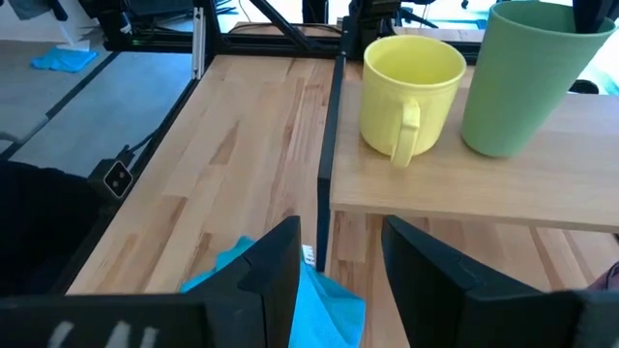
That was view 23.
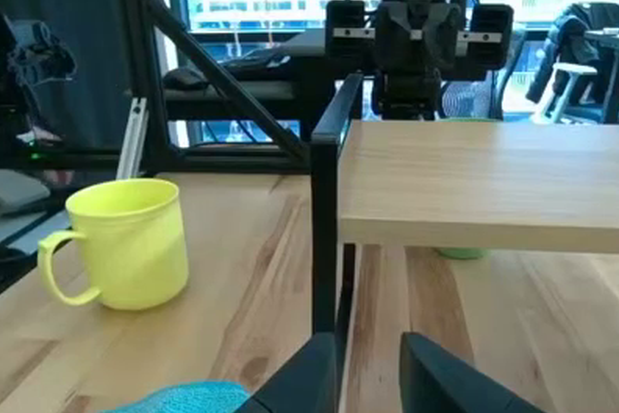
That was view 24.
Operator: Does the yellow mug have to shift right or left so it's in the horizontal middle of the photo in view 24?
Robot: right
